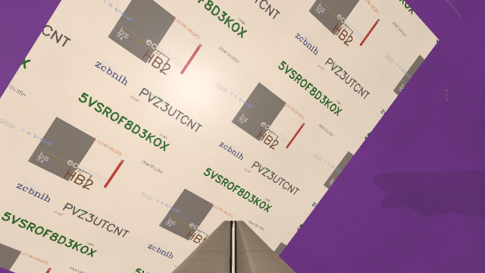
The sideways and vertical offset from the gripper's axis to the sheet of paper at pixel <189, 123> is 29mm left and 23mm up.
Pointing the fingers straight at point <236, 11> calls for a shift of 3mm right and 89mm up.
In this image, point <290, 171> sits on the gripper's right.
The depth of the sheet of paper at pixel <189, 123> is 167mm.
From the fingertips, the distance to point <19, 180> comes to 136mm.
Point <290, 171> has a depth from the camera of 189mm.
